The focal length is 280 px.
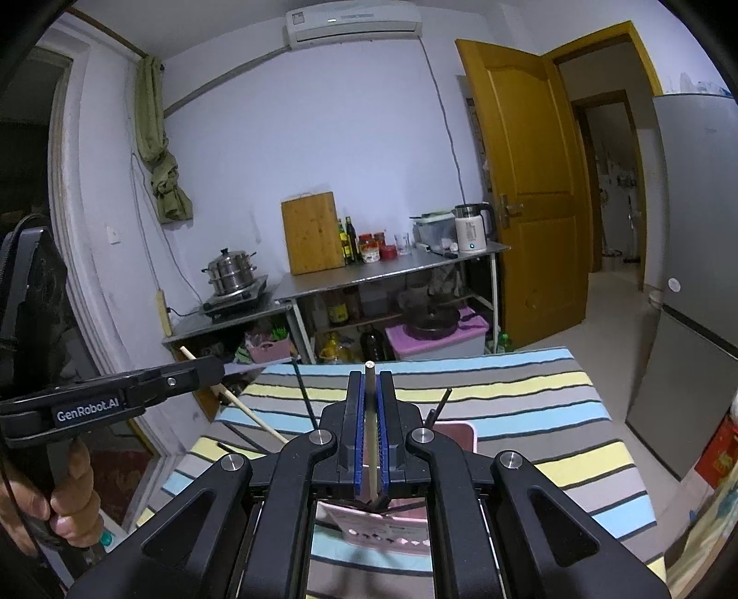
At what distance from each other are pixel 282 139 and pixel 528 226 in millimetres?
1496

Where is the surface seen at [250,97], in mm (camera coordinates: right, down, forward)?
(-701, -1279, 1249)

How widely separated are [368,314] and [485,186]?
112.6 centimetres

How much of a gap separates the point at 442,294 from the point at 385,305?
34.0cm

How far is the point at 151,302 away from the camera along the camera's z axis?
1.131 metres

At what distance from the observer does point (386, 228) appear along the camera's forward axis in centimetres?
162.8

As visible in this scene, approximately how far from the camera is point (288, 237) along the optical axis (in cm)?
154.7

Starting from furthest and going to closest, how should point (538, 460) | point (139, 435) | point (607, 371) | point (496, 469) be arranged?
1. point (607, 371)
2. point (139, 435)
3. point (538, 460)
4. point (496, 469)

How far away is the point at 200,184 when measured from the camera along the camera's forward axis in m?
1.383

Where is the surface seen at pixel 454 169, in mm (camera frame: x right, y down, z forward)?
(541, -872, 1555)

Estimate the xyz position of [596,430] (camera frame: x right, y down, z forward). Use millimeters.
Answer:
(336, 177, 285)

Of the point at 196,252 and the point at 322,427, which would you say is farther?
the point at 196,252

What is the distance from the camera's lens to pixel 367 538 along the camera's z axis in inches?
9.42

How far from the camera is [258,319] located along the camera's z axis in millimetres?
1310

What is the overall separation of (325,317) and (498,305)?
37.94 inches

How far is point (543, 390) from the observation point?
16.31 inches

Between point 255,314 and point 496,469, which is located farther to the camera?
point 255,314

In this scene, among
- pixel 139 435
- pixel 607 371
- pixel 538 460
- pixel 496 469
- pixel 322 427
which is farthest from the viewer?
pixel 607 371

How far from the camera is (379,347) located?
172.2 centimetres

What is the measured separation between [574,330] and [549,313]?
1.057 feet

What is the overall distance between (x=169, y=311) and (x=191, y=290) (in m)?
0.352

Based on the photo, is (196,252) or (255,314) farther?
(196,252)

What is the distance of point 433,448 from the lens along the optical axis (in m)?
0.072
